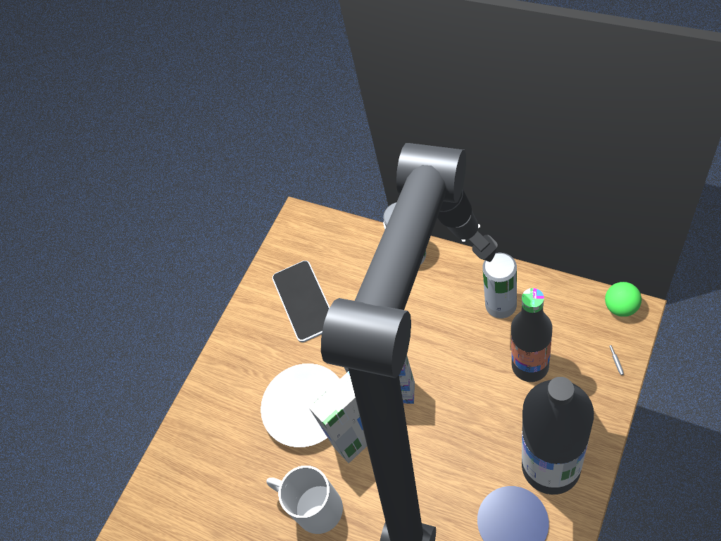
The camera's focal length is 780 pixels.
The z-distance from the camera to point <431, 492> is 1.20 m.
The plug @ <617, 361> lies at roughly 1.25 m from the camera.
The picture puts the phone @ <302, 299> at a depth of 1.40 m.
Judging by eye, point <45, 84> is 2.80 m from the camera.
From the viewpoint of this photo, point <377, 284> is 0.67 m away.
